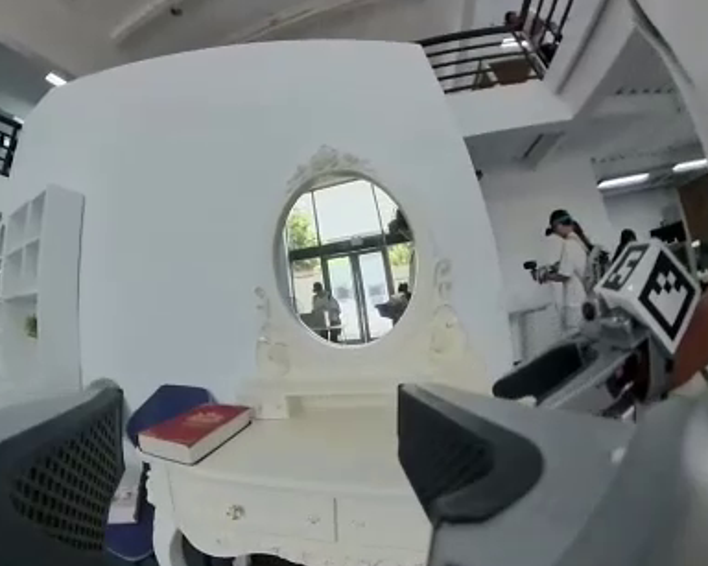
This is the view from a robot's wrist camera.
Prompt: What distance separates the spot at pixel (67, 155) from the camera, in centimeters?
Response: 122.6 cm

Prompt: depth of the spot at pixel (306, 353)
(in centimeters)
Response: 88.5 cm

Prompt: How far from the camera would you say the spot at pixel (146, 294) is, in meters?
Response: 1.010 m

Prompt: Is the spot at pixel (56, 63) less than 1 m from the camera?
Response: No

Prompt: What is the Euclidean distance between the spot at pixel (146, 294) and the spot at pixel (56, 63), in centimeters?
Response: 490.5 cm

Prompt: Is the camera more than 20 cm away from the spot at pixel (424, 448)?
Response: No

